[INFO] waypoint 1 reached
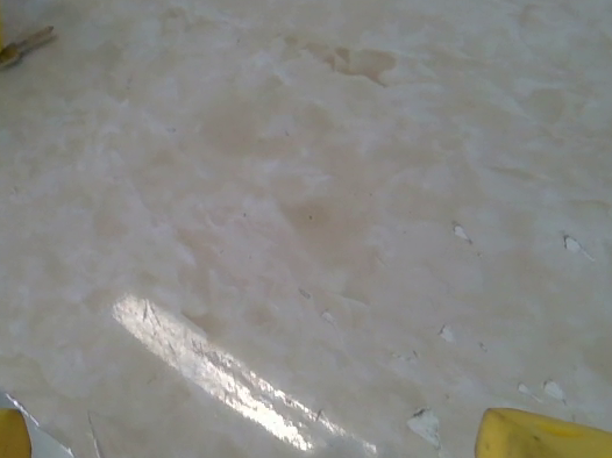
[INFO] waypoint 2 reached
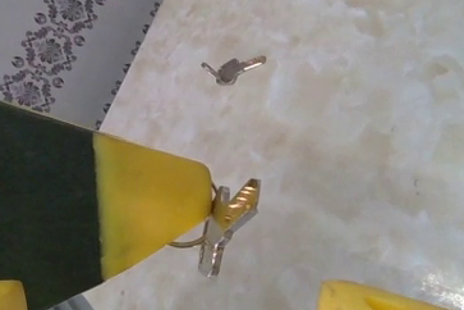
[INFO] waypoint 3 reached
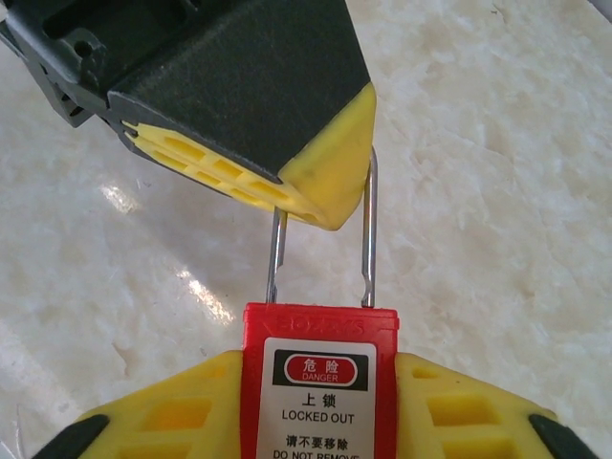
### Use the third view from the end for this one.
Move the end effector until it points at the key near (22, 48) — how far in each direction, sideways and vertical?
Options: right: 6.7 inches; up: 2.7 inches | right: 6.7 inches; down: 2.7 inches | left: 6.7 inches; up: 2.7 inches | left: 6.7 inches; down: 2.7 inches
left: 6.7 inches; up: 2.7 inches

